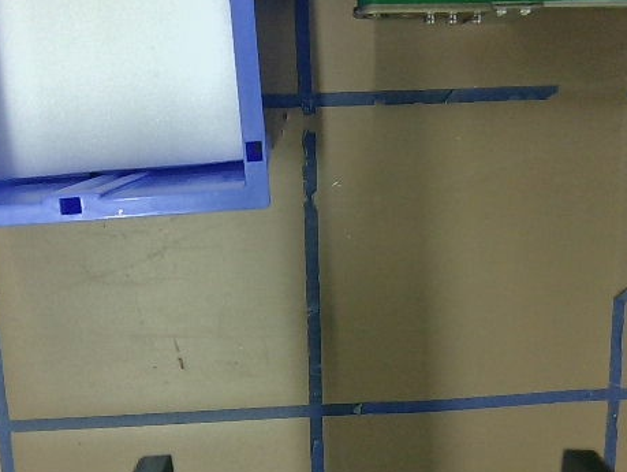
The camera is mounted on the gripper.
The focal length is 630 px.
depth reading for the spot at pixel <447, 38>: 0.445 meters
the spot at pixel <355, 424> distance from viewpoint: 0.503 meters
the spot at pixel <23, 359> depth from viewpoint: 0.481 meters
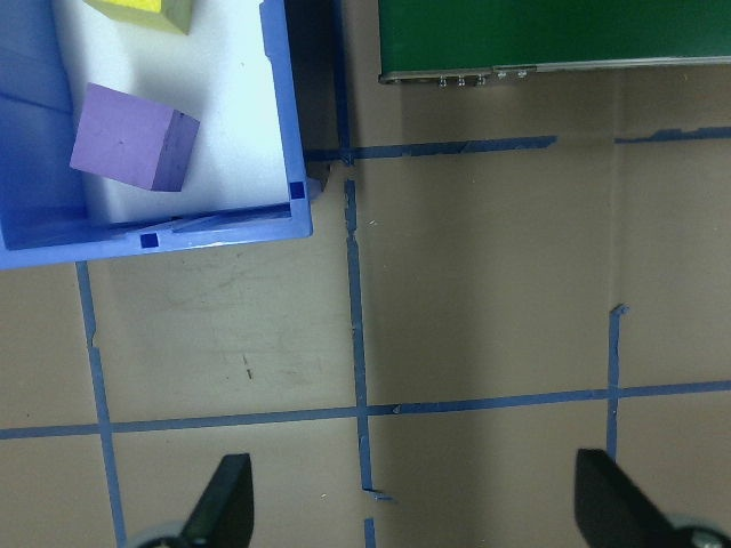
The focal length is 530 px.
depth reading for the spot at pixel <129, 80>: 0.422 meters
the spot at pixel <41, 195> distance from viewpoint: 0.385 meters
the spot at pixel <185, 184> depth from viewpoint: 0.437 meters
